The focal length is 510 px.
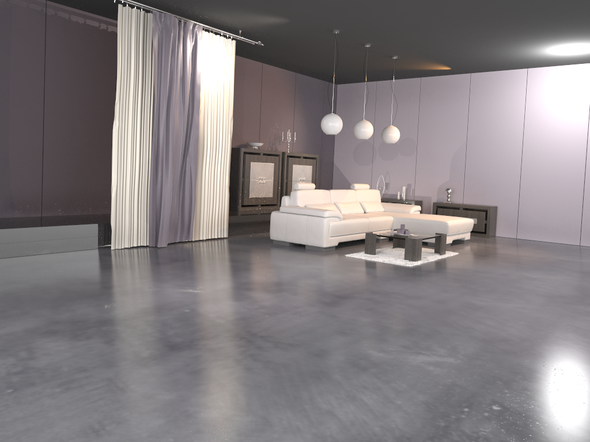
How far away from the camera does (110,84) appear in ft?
23.3

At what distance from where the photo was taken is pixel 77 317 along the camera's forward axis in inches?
131

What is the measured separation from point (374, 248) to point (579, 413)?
4.14 meters

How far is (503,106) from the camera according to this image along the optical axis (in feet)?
30.1

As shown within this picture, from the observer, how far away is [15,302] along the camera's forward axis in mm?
3609

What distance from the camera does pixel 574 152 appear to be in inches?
334

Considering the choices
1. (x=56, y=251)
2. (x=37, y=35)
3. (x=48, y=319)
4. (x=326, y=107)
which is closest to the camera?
(x=48, y=319)

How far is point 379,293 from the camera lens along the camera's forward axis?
14.4ft

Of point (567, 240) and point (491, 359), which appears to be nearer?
point (491, 359)

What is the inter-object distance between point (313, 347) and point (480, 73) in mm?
7935

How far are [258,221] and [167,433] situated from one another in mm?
6265

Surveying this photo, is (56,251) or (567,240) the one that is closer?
(56,251)

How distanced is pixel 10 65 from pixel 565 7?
6462 millimetres

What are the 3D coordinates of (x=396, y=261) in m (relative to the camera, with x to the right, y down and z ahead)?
(1.19, 0.77, 5.98)

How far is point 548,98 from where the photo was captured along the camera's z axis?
28.6ft

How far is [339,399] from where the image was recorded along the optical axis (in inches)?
90.2

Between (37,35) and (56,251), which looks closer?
(56,251)

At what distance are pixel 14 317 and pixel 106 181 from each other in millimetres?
4099

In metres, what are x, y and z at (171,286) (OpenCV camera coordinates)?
(-1.04, 0.76, 4.31)

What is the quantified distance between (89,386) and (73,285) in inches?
82.2

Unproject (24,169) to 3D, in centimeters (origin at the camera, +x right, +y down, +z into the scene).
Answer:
(-332, -32, 627)

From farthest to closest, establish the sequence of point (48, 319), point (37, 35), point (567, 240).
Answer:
point (567, 240)
point (37, 35)
point (48, 319)

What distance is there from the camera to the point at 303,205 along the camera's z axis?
23.5ft
